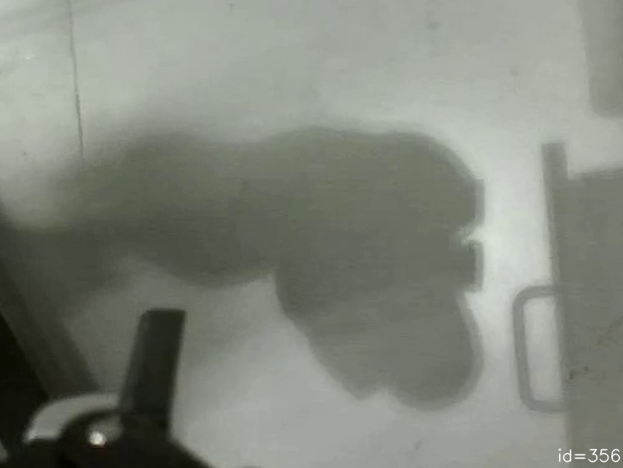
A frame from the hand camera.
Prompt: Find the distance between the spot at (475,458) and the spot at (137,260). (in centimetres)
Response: 42.4 centimetres.

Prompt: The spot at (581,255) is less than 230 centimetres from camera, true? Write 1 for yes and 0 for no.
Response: 1

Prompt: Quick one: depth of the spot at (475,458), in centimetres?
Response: 97.7 centimetres.

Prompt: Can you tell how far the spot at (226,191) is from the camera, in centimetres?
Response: 100.1 centimetres.

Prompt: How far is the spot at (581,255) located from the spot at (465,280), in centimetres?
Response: 11.9 centimetres.

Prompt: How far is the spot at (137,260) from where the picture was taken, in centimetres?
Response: 101.5 centimetres.

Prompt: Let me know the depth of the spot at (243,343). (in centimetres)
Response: 100.2 centimetres.

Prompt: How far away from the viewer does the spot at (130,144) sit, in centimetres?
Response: 101.5 centimetres.

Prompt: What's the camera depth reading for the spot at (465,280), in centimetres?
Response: 97.3 centimetres.

